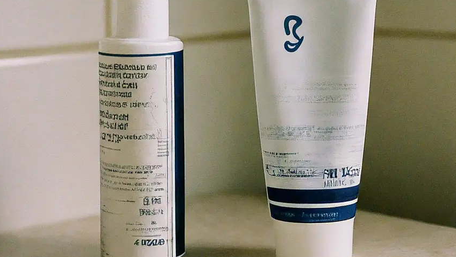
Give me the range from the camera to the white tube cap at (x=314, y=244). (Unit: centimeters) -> Approximately 69.6 cm.
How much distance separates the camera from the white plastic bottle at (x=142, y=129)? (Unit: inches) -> Approximately 27.1 in.
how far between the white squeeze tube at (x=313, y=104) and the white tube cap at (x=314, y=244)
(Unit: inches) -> Approximately 2.8 in.
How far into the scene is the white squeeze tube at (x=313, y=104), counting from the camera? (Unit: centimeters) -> Approximately 68.8 cm.
